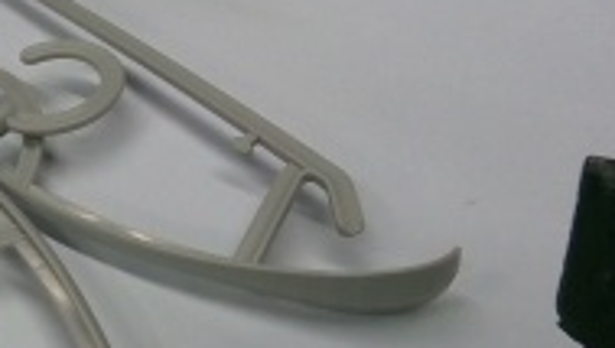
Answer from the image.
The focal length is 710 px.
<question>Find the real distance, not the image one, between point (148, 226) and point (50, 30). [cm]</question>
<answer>15.8 cm.</answer>
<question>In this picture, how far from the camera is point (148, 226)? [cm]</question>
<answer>27.8 cm.</answer>
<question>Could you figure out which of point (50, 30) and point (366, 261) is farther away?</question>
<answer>Point (50, 30).</answer>
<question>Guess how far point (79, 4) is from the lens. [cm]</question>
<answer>39.1 cm.</answer>
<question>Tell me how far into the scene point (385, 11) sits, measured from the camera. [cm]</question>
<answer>38.7 cm.</answer>
